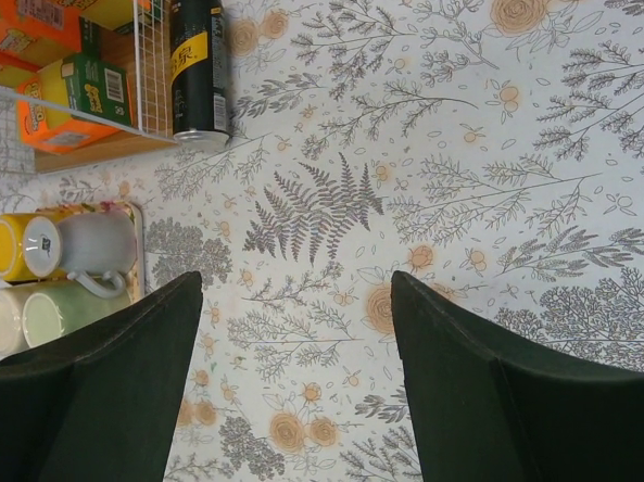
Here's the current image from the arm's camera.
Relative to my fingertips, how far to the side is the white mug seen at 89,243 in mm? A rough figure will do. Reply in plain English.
234 mm left.
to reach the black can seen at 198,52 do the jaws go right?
No.
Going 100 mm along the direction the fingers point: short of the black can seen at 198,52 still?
Yes.
